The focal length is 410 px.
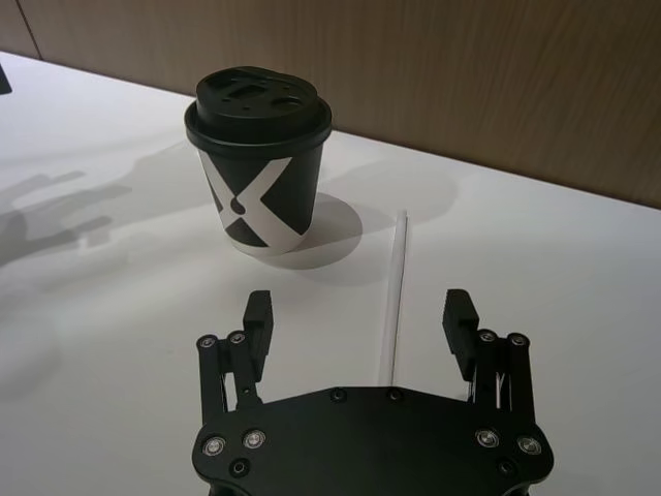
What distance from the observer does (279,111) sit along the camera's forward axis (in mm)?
233

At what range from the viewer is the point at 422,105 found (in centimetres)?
38.2

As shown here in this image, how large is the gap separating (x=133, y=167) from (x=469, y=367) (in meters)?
0.353

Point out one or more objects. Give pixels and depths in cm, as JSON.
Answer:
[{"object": "straw", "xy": [395, 280], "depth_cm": 29.0}, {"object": "cup", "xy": [259, 155], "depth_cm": 22.8}]

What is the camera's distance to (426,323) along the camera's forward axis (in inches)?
10.43

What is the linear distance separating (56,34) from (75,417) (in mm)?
544

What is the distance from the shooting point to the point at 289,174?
0.814 ft

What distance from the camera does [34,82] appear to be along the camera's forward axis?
520mm

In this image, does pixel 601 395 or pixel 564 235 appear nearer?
pixel 601 395

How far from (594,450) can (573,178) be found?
241mm

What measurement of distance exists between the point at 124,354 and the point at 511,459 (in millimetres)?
213

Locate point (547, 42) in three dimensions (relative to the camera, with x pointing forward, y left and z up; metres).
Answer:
(0.311, -0.167, 0.159)

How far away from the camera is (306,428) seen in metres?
0.109

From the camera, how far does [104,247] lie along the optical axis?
0.299 meters

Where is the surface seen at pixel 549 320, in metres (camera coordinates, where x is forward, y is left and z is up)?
(0.273, -0.148, -0.050)

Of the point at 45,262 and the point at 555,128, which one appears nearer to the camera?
the point at 45,262

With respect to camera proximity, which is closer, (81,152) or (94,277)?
(94,277)

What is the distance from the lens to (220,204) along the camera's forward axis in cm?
27.3
